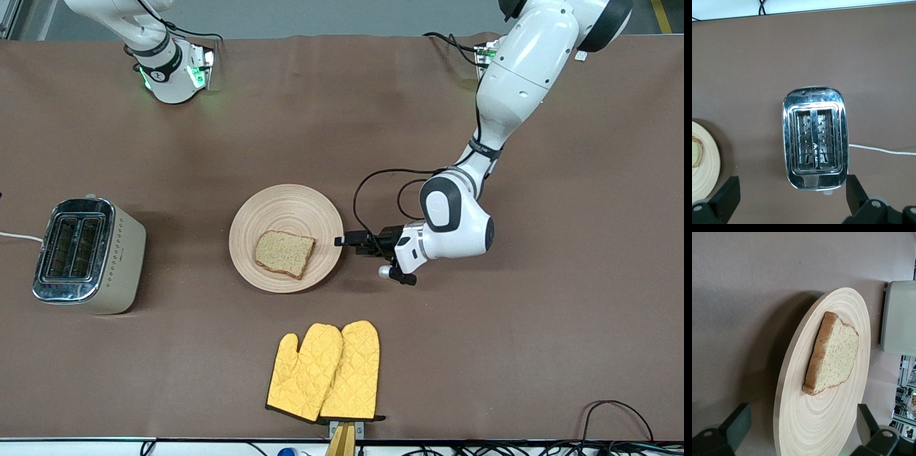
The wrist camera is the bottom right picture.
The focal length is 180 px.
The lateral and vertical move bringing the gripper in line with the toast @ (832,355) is 36 millimeters right and 38 millimeters up.
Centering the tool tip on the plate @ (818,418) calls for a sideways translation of 16 millimeters right.
